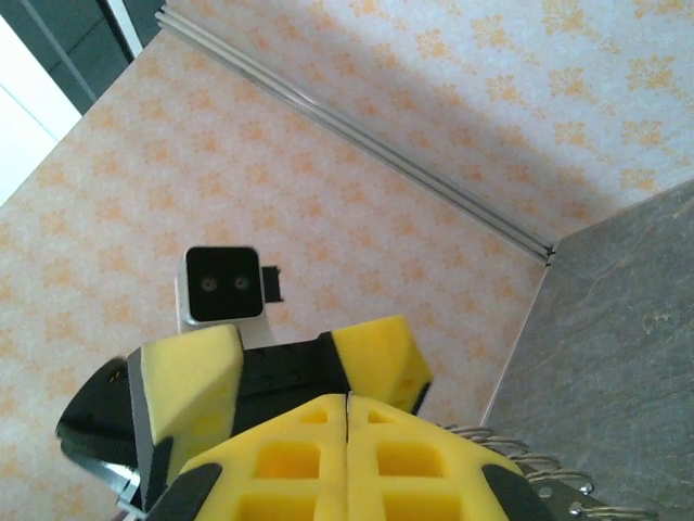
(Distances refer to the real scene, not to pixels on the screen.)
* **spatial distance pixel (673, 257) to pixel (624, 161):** 17.0 cm
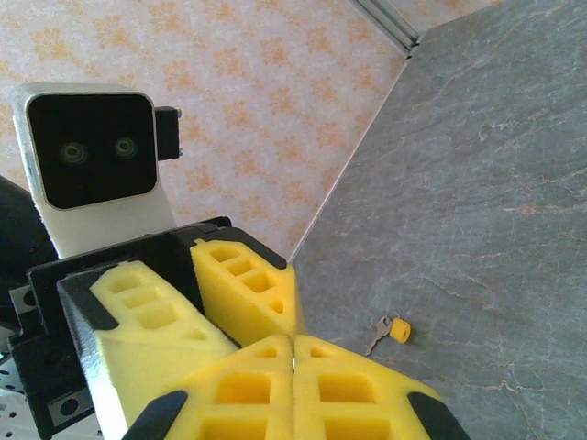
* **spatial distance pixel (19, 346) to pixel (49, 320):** 1.3 cm
